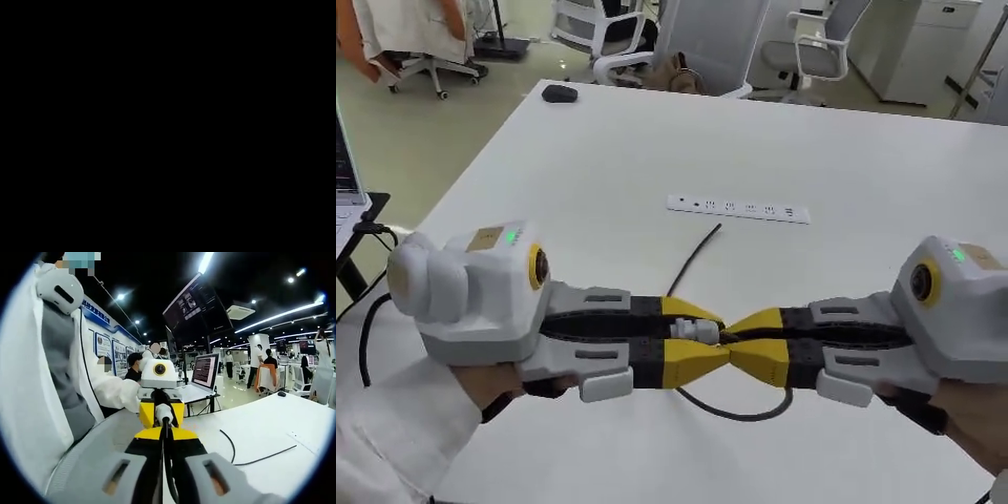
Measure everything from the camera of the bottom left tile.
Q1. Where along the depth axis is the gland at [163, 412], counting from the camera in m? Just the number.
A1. 0.13

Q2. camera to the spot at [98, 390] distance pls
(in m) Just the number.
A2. 0.30

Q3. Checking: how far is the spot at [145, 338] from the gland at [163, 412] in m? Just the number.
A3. 5.33

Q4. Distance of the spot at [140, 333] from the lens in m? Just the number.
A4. 4.63

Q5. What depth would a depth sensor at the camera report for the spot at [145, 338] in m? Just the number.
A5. 4.97

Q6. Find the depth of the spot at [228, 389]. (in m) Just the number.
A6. 3.65

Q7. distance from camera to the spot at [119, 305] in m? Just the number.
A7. 2.34

